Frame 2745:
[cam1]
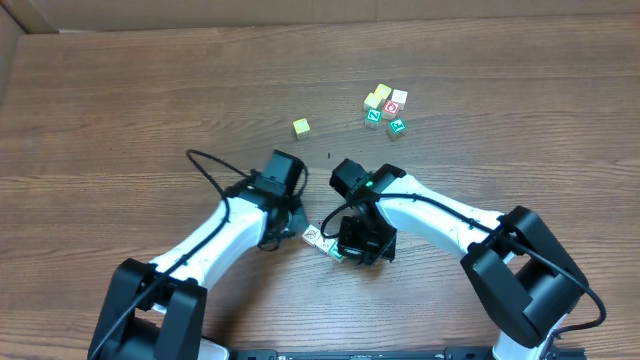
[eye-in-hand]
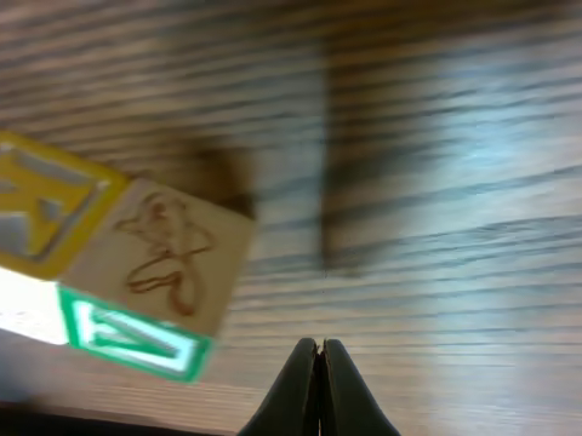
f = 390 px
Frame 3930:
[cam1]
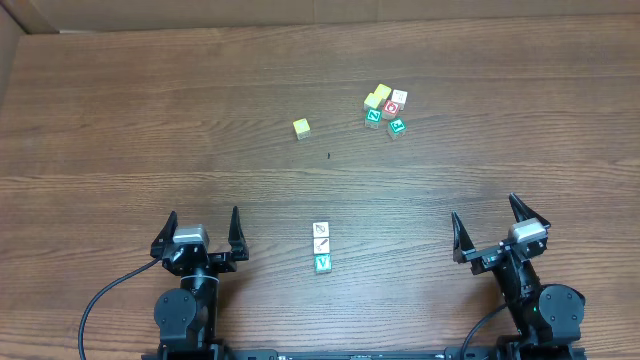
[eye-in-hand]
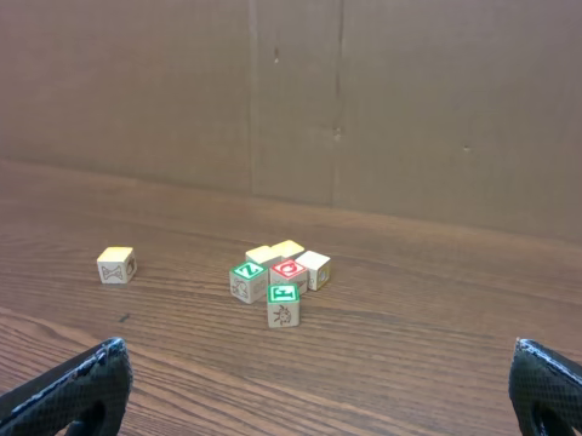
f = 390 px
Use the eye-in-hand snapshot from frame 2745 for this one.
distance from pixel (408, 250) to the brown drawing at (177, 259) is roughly 5 cm
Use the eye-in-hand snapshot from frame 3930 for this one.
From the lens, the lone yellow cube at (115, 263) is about 45 cm away.
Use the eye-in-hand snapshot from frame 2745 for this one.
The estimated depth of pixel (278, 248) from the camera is 10 cm.
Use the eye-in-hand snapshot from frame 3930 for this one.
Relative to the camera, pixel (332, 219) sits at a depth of 61 cm.
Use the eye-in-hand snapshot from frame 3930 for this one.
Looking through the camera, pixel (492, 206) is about 56 cm away.
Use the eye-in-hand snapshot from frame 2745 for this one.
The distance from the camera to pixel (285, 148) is 8 cm.
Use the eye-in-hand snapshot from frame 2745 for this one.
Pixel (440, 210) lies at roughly 8 cm from the camera.
